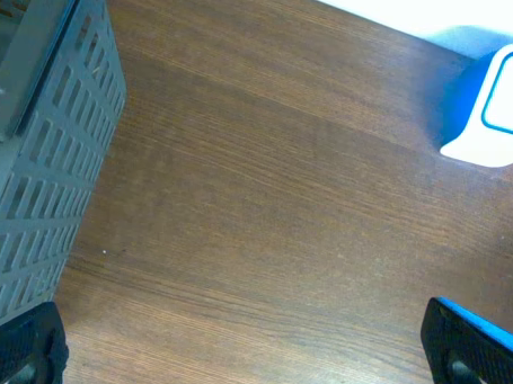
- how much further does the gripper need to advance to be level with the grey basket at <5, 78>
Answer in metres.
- About 0.103 metres.
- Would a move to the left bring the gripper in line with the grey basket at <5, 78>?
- Yep.
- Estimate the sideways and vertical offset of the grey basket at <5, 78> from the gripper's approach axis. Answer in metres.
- Left 0.111 metres / up 0.046 metres.
